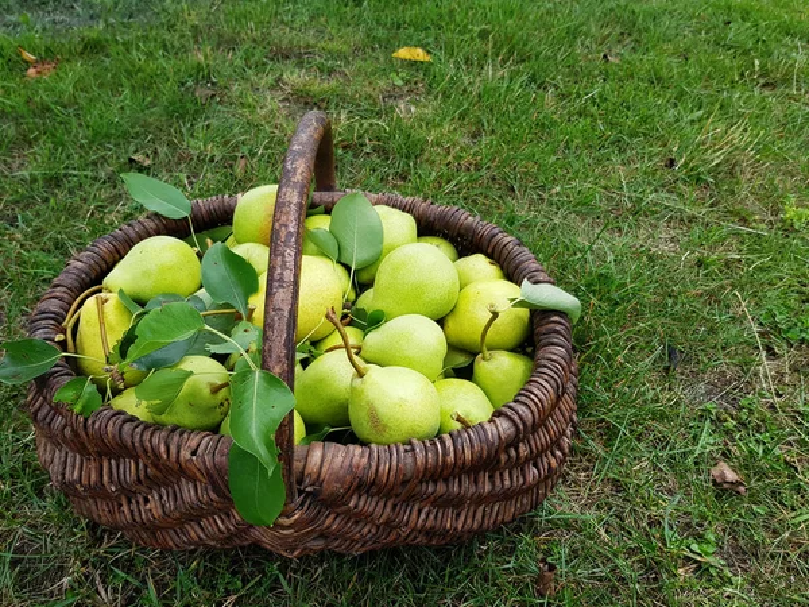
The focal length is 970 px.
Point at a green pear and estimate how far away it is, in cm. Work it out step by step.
Pixel: (157, 270)
Edge pixels: (104, 279), (198, 262)
Size in the image = √((198 - 104)² + (279 - 262)²) = 96 px
Real size ≈ 9.5 cm
Distance from the camera = focal length × real size / size in the image = 970 × 9.5 / 96 = 96.0 cm
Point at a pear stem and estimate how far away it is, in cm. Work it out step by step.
Pixel: (345, 341)
Edge pixels: (329, 308), (362, 377)
Size in the image = √((362 - 329)² + (377 - 308)²) = 76 px
Real size ≈ 6.3 cm
Distance from the camera = focal length × real size / size in the image = 970 × 6.3 / 76 = 80.4 cm
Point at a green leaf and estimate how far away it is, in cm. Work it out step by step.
Pixel: (258, 412)
Edge pixels: (256, 370), (270, 471)
Size in the image = √((270 - 256)² + (471 - 370)²) = 102 px
Real size ≈ 7.2 cm
Distance from the camera = focal length × real size / size in the image = 970 × 7.2 / 102 = 68.5 cm
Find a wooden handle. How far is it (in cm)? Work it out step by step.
Pixel: (289, 261)
Edge pixels: (289, 501), (310, 112)
Size in the image = √((310 - 289)² + (501 - 112)²) = 390 px
Real size ≈ 30.8 cm
Distance from the camera = focal length × real size / size in the image = 970 × 30.8 / 390 = 76.6 cm
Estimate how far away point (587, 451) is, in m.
1.064
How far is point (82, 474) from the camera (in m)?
0.838
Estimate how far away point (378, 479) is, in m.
0.767
